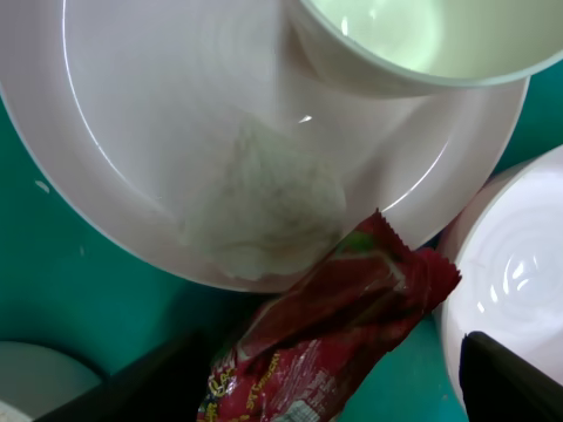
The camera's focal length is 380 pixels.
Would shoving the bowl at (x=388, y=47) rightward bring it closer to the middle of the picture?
no
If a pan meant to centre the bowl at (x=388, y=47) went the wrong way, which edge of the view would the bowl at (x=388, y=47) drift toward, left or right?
right
